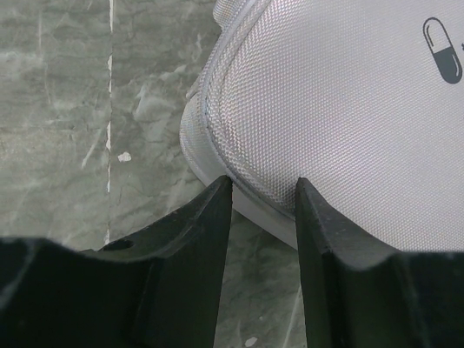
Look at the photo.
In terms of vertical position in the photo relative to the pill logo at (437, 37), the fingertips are further down.
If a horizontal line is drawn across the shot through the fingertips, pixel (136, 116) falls above it.
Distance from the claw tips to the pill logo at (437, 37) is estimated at 13.7 centimeters.
